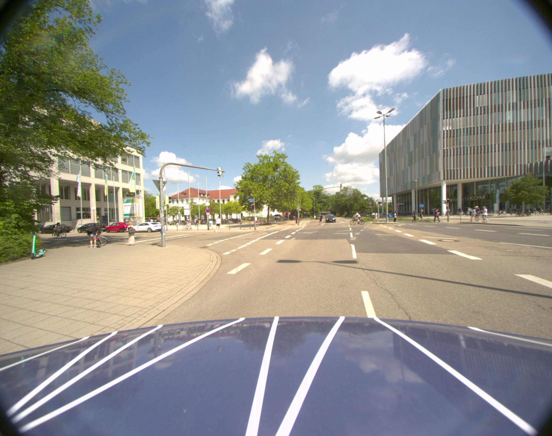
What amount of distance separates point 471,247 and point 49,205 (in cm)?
2385

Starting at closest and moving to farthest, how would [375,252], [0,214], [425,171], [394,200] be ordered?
[375,252]
[0,214]
[425,171]
[394,200]

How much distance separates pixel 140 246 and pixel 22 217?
5.63 metres

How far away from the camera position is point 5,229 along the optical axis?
8164mm

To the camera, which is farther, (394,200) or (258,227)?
(394,200)

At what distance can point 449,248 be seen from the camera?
8224mm

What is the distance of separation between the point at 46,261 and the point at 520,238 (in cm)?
2346

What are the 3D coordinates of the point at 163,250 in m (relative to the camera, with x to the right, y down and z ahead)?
(-6.63, 1.75, 11.30)

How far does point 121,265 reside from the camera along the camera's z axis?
24.2 feet

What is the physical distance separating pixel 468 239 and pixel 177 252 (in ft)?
50.5

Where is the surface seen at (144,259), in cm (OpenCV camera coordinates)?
(-576, 171, 845)

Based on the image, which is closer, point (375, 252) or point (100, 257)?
point (375, 252)

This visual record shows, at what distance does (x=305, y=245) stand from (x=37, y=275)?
399 inches

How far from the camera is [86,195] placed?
4194 centimetres

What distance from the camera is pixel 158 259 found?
838 cm

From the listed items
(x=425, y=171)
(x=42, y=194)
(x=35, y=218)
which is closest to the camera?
(x=35, y=218)

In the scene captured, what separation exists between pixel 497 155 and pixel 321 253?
188ft

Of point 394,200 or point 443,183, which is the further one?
point 394,200

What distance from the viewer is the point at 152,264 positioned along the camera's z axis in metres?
7.40

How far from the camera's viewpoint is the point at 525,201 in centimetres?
2715

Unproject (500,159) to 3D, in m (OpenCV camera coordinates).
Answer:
(47.07, -12.76, 40.78)

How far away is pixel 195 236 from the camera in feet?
60.2

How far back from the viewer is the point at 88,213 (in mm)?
46433
